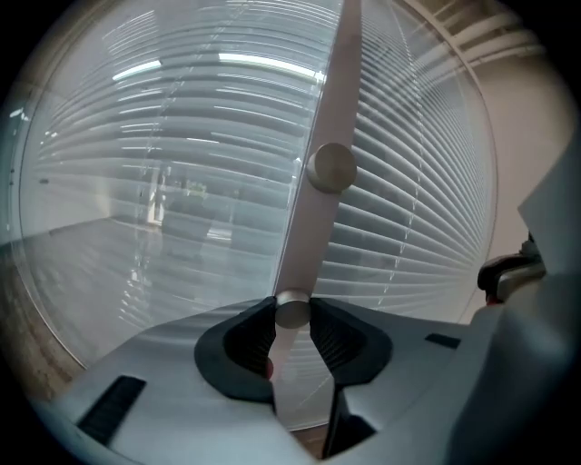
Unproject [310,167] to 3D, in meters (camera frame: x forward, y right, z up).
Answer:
(0.095, 0.014, 0.047)

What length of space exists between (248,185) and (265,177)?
0.059 ft

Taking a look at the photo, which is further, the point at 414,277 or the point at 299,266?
the point at 414,277

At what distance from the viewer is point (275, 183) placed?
0.125 metres

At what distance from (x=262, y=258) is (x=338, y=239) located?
0.287 ft

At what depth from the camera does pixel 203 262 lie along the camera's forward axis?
125 millimetres

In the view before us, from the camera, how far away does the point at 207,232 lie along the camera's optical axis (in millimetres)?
121

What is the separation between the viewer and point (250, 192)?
12.2cm

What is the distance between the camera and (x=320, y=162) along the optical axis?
8.8 cm

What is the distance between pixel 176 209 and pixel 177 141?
0.219 ft

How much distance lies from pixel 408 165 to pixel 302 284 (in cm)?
22.2

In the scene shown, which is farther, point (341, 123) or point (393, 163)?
point (393, 163)

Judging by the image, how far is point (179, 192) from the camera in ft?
0.352

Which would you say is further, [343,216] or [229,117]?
[343,216]

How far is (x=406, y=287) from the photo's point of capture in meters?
0.200

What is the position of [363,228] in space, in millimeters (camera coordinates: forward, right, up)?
(159, 90, 4)

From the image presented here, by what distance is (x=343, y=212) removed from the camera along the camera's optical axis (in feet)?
0.490

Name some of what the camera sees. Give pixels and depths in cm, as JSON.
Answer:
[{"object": "small round metal knob", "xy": [292, 311], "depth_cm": 9.6}]
